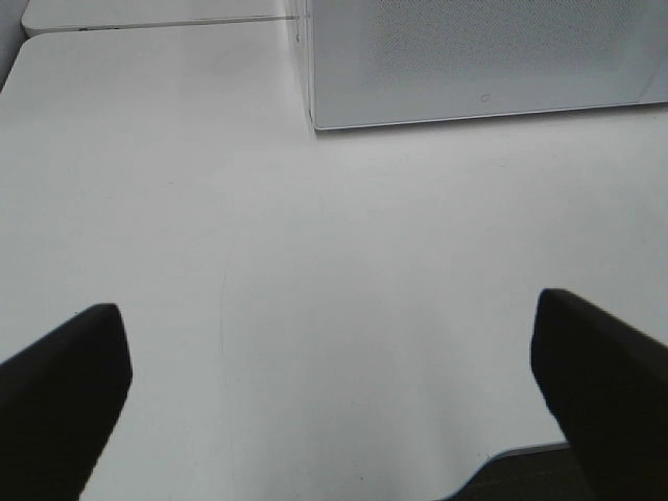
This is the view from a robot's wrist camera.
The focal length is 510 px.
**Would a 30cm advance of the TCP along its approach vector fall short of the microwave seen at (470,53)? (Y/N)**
Y

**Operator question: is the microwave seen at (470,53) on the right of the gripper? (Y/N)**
Y

